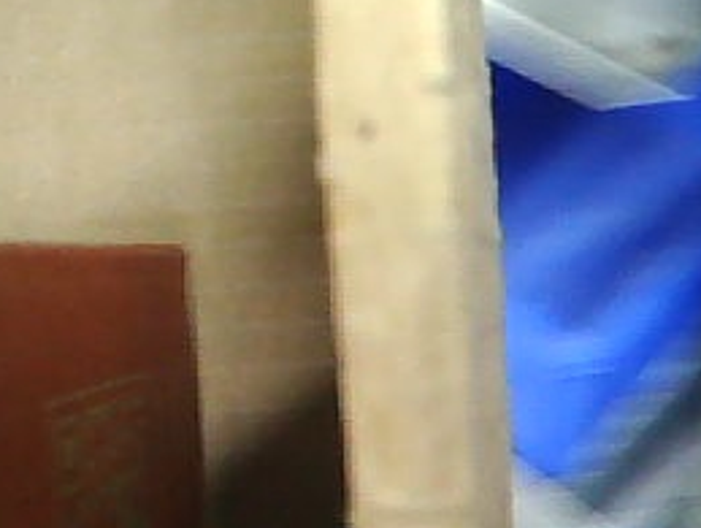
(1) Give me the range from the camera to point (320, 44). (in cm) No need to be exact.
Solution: 8
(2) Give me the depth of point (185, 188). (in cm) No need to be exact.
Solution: 25
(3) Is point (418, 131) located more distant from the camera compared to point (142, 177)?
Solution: no
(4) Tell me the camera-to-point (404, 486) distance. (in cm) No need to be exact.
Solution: 7
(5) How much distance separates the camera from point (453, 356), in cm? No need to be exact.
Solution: 7
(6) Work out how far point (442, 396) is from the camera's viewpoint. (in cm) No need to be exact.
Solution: 7
